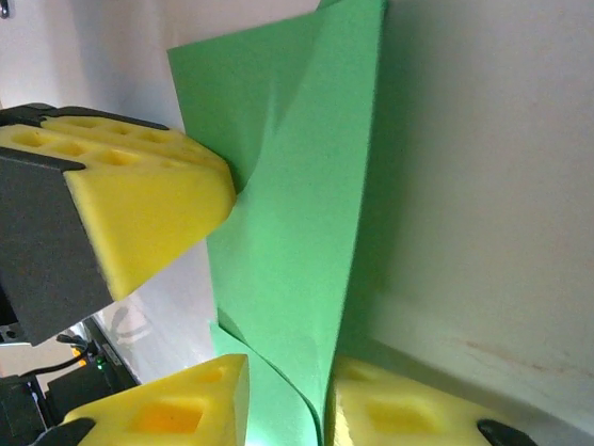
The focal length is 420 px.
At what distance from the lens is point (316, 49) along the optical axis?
0.277 ft

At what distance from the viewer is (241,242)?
0.132 metres

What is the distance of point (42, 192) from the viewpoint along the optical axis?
9.7 cm

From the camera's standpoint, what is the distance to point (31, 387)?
39.3 centimetres

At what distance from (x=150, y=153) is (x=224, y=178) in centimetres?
2.2

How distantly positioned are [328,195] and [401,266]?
0.86 inches

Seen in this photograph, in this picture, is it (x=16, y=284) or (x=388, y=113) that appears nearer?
(x=388, y=113)

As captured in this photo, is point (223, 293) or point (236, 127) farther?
point (223, 293)

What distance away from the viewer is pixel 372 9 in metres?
0.072

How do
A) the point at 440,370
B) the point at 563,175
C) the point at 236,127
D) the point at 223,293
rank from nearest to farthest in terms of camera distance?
1. the point at 563,175
2. the point at 440,370
3. the point at 236,127
4. the point at 223,293

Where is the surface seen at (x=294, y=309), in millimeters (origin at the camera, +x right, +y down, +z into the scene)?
(-1, 25, 119)

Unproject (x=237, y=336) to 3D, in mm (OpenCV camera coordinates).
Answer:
(-22, 42, 155)

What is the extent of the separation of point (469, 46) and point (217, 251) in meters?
0.107

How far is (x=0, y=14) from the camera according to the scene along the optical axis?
314mm

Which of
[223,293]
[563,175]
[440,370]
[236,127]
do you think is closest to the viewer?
[563,175]

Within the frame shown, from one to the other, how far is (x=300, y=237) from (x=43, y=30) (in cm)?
24.7

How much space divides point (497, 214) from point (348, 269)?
37mm

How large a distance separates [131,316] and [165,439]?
27.9 centimetres

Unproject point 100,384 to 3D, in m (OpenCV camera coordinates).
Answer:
(-0.198, 0.163, 0.412)

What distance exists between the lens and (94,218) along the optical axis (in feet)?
0.317

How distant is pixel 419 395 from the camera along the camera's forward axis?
0.235 feet

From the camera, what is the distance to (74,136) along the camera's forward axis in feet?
0.384
